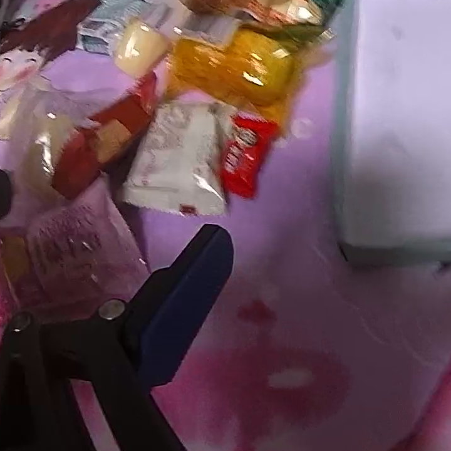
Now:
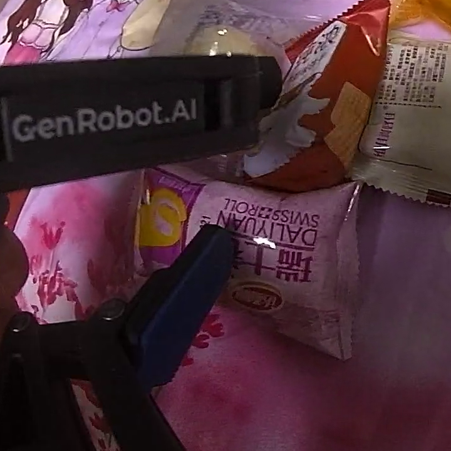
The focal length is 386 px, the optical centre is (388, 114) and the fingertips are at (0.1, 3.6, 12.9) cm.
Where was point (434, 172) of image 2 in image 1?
[180, 192]
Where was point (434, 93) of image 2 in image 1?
[181, 138]
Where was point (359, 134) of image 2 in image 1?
[124, 173]
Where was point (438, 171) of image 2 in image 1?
[183, 191]
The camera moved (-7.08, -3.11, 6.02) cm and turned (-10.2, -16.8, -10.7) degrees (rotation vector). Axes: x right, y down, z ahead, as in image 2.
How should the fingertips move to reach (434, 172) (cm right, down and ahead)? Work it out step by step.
Match in image 1: (180, 192)
Lens distortion: too large to triangulate
Depth ≈ 14.2 cm
Right of the camera = (x - centre x) * depth / focal length = (434 - 388) * 14.2 / 386 = 1.7 cm
Down from the camera = (y - centre y) * depth / focal length = (172 - 114) * 14.2 / 386 = 2.1 cm
Offset = (right, down, depth) - fingertips = (1.7, 2.1, 14.2) - (0.1, 3.6, 12.9) = (1.6, -1.5, 1.3) cm
Would the fingertips close on that exact spot? no
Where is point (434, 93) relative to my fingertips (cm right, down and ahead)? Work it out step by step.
Match in image 1: (181, 138)
Lens distortion: too large to triangulate
Depth ≈ 15.5 cm
Right of the camera = (x - centre x) * depth / focal length = (434 - 388) * 15.5 / 386 = 1.8 cm
Down from the camera = (y - centre y) * depth / focal length = (93 - 114) * 15.5 / 386 = -0.8 cm
Offset = (right, down, depth) - fingertips = (1.8, -0.8, 15.5) - (0.1, 3.6, 12.9) = (1.7, -4.4, 2.6) cm
Would the fingertips close on that exact spot? no
